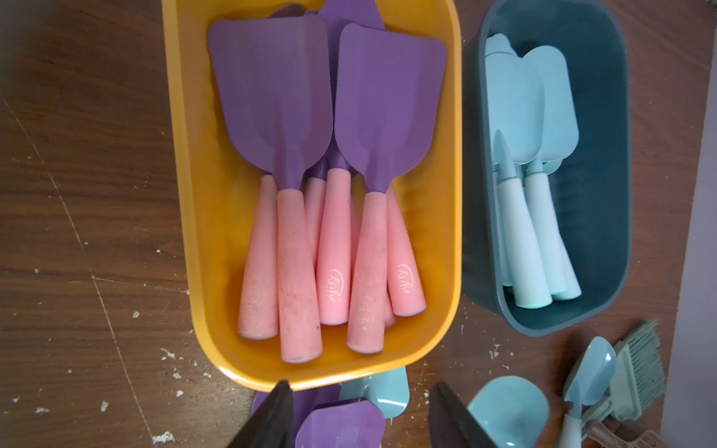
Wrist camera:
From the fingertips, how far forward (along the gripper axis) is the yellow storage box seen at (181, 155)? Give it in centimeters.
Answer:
Roughly 6.4 cm
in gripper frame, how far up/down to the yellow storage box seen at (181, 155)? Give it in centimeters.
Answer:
Up: 6.5 cm
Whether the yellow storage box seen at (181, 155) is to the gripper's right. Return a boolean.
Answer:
False
